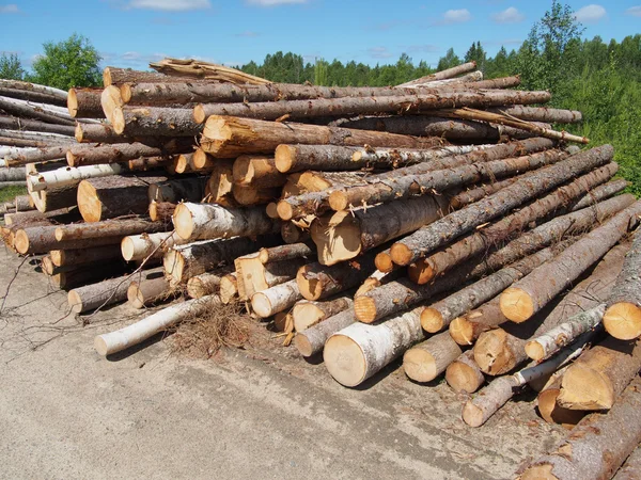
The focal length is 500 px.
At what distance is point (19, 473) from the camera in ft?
12.6

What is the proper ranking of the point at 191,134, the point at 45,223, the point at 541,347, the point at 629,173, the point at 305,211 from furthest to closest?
1. the point at 629,173
2. the point at 45,223
3. the point at 191,134
4. the point at 305,211
5. the point at 541,347

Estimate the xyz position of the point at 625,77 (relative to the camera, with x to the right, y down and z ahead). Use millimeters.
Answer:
(15440, -8247, 25422)

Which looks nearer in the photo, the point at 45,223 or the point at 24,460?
the point at 24,460

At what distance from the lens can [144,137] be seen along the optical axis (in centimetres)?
579

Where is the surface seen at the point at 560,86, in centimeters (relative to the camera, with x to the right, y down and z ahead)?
(741, -474, 1552)

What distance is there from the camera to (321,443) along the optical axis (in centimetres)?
418

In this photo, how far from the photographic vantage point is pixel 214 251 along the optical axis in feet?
20.8

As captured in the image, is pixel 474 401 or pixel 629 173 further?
pixel 629 173

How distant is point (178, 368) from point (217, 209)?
1.76 meters

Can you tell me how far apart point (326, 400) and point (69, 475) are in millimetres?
2192

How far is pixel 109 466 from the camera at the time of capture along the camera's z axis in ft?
12.9

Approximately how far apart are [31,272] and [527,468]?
7449 mm

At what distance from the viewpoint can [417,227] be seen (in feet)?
18.5

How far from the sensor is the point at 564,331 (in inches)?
162

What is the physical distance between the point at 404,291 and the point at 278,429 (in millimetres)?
1811

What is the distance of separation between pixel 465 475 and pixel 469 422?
0.60 meters

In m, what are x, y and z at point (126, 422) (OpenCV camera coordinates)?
(-1.71, 1.61, 4.43)

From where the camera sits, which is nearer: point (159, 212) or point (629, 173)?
point (159, 212)

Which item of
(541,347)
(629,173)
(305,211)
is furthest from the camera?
(629,173)

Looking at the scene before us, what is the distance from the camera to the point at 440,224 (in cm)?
509

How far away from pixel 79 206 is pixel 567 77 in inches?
631

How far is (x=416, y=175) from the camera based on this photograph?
17.5ft
